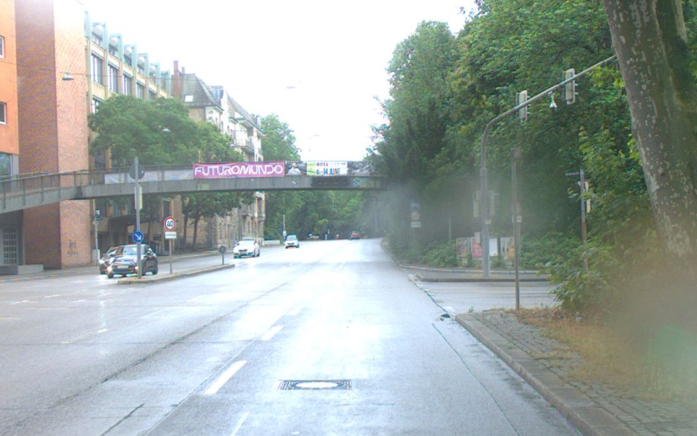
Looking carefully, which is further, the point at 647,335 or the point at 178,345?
the point at 178,345

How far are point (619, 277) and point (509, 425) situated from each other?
478 inches

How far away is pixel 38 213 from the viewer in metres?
75.0

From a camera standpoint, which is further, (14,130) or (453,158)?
(14,130)

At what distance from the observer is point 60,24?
76.4 meters

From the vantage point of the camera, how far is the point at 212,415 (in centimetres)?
957

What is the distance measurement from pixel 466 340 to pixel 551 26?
120 ft

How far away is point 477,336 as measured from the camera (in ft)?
55.7

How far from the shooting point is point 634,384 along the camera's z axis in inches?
400

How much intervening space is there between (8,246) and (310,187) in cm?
1955

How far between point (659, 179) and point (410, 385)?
958 cm

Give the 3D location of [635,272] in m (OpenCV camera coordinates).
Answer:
(5.29, 0.97, 19.61)

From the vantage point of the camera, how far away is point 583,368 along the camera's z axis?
35.8ft

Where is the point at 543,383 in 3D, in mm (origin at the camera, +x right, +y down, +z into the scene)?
(1971, 1601, 10783)

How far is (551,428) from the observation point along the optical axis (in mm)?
8621

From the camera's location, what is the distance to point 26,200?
206 feet

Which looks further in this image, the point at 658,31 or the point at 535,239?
the point at 535,239

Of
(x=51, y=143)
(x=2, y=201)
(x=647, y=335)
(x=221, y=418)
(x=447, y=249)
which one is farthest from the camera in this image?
(x=51, y=143)

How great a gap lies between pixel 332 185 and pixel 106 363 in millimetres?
57726

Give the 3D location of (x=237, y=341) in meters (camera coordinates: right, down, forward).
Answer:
(-1.76, 1.86, 17.00)

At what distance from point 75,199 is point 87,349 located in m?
55.5

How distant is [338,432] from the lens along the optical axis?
876 cm

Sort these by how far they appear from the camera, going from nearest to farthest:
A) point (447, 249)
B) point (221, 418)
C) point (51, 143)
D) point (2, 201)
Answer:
1. point (221, 418)
2. point (447, 249)
3. point (2, 201)
4. point (51, 143)
